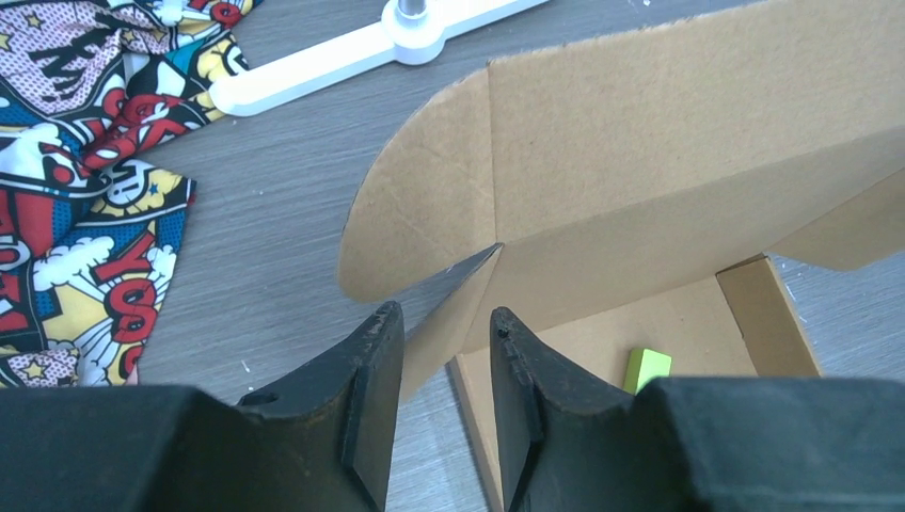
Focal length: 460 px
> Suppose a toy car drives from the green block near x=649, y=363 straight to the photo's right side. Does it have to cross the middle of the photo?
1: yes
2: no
2
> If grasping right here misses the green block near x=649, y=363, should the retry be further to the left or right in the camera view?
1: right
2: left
1
